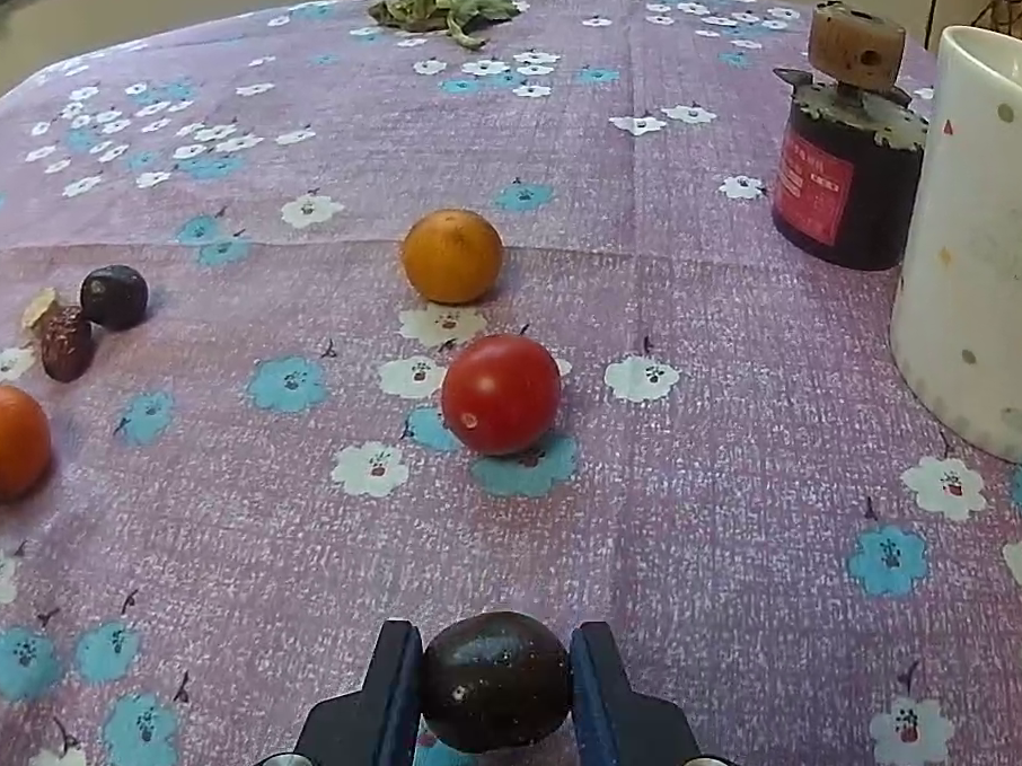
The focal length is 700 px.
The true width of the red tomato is 1.1 inches.
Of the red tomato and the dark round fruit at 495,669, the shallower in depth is the dark round fruit.
